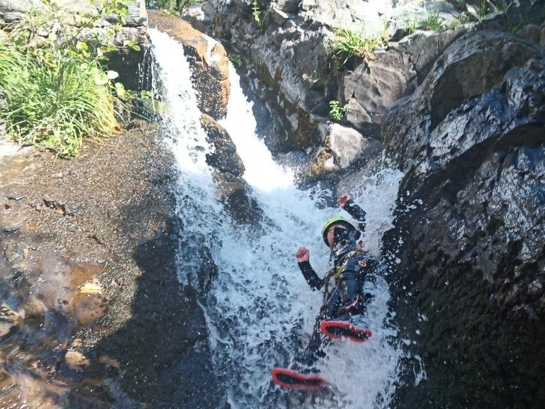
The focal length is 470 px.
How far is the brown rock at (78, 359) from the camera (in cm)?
405.9
